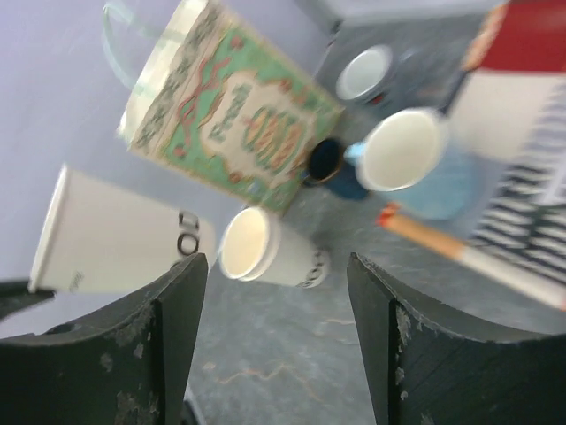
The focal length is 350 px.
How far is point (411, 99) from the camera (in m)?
0.453
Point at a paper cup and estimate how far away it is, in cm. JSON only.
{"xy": [262, 250], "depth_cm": 38.7}
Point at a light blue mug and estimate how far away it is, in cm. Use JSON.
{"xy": [411, 159], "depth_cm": 31.1}
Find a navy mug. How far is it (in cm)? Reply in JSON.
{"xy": [347, 186], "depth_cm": 43.4}
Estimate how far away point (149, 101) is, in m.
0.416
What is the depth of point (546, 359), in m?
0.044
